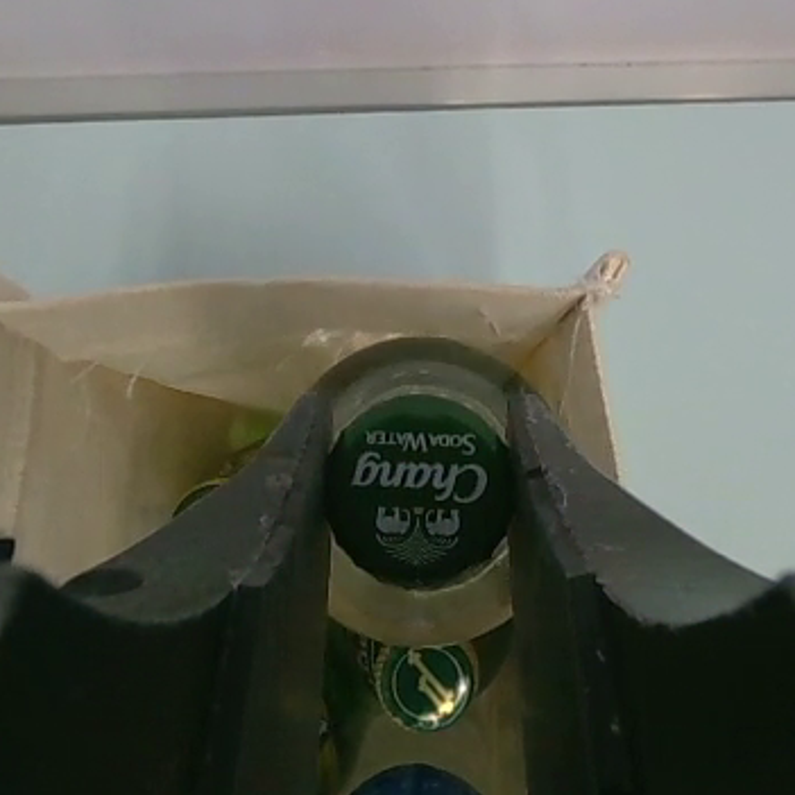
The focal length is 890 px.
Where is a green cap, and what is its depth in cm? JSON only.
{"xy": [420, 492], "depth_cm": 12.1}
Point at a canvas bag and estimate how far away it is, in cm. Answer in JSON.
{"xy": [82, 408], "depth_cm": 22.6}
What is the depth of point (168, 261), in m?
0.448
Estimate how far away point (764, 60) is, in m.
0.474
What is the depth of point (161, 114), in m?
0.470
